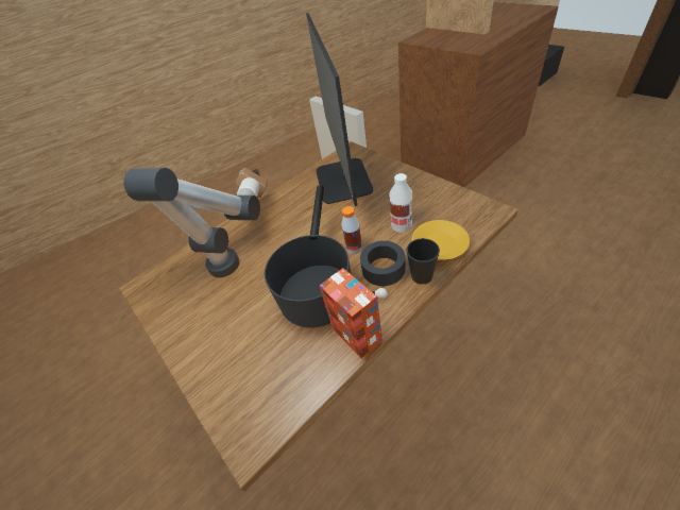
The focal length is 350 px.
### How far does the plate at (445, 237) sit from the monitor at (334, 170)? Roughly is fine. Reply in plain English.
Measured point to point, the monitor at (334, 170) and the plate at (445, 237) are 49 centimetres apart.

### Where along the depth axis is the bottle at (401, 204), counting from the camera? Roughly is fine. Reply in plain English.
The range from the camera to the bottle at (401, 204) is 92 centimetres.

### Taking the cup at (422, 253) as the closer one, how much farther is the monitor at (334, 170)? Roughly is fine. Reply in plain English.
Measured from the camera, the monitor at (334, 170) sits behind the cup at (422, 253) by 38 centimetres.

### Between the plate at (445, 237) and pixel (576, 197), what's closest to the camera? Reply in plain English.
The nearer to the camera, of the plate at (445, 237) and pixel (576, 197), is the plate at (445, 237).

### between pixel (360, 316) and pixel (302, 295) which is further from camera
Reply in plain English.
Of pixel (360, 316) and pixel (302, 295), the more distant from the viewpoint is pixel (302, 295).

